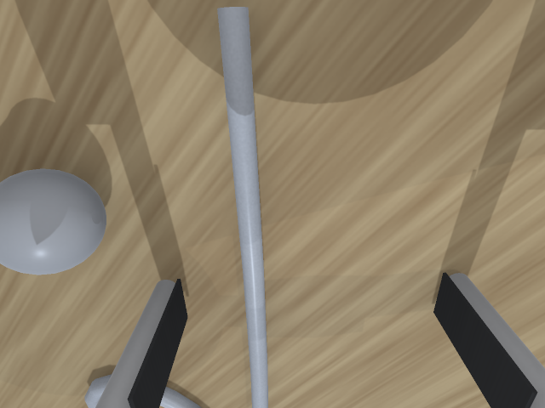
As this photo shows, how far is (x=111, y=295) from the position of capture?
0.116 meters

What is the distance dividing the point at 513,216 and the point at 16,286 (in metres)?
0.166

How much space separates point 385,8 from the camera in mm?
73

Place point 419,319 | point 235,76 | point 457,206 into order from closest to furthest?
point 235,76, point 457,206, point 419,319

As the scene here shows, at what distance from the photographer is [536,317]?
0.370ft

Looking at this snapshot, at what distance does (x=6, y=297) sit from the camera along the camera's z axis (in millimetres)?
119

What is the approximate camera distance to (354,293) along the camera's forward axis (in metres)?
0.111

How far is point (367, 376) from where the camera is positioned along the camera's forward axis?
0.131 metres

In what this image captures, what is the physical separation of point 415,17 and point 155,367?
0.105 metres

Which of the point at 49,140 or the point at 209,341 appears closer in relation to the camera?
the point at 49,140

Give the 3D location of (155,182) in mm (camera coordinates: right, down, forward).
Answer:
(-34, -6, 95)

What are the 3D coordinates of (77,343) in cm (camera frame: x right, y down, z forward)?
(-7.8, 5.6, 12.9)

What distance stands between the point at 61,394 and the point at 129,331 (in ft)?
0.190

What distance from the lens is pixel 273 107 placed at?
0.084 meters

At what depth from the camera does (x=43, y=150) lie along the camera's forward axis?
92 millimetres

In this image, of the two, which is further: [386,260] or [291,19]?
[386,260]

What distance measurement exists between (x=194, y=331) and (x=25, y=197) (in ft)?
0.245
